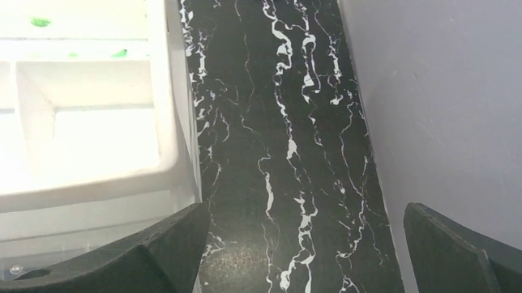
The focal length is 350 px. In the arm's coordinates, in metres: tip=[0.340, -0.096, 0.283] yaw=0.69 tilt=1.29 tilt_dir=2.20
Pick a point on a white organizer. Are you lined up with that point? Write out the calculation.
White organizer: at (81, 141)
Where the gripper would land if it went straight down: (258, 278)
Offset right in the image ≈ -0.116 m
Offset up in the image ≈ 0.049 m
Image right, in the arm's axes = (cos(yaw), sin(yaw)) = (cos(0.69), sin(0.69)) = (0.771, 0.637)
Image up, in the arm's axes = (-sin(yaw), cos(yaw)) = (-0.637, 0.771)
Move = offset right × image right + offset up × image up = -0.116 × (0.771, 0.637) + 0.049 × (-0.637, 0.771) = (-0.121, -0.036) m
Goal = tip + move = (0.340, -0.096) + (-0.121, -0.036) = (0.219, -0.132) m
Length of the move = √((-0.121)² + (-0.036)²) = 0.126 m
Lined up (within 0.02 m)? 0.126 ≥ 0.02, so no
